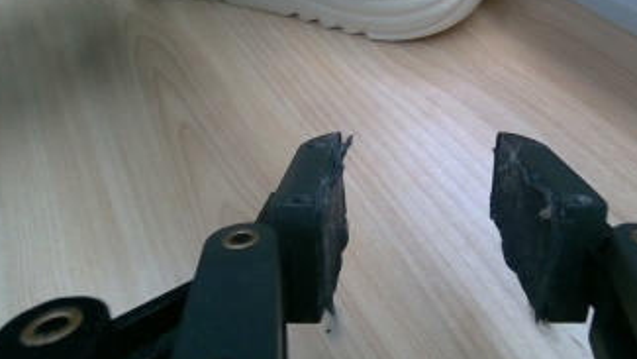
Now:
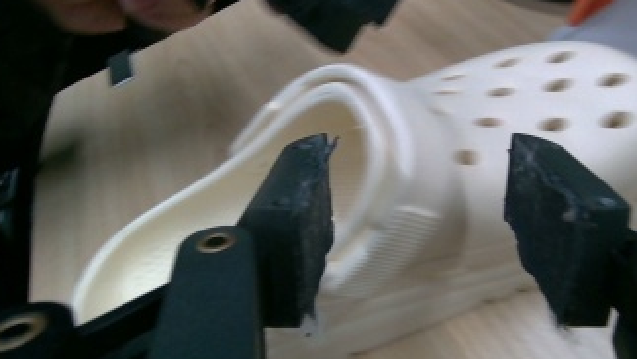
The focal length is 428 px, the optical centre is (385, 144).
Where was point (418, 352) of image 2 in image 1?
hidden
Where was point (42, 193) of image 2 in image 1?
out of view
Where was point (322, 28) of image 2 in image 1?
moved
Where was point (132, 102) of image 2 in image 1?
[44, 0]
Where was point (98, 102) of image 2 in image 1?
[6, 2]
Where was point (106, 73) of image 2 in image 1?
out of view
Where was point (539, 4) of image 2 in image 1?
out of view
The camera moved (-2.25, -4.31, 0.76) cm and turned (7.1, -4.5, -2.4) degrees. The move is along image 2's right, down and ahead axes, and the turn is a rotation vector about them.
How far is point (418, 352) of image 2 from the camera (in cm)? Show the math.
In image 1: hidden, so can't triangulate
Estimated depth ≈ 17.7 cm
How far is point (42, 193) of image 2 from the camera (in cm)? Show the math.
In image 1: out of view, so can't triangulate
Estimated depth ≈ 29.5 cm
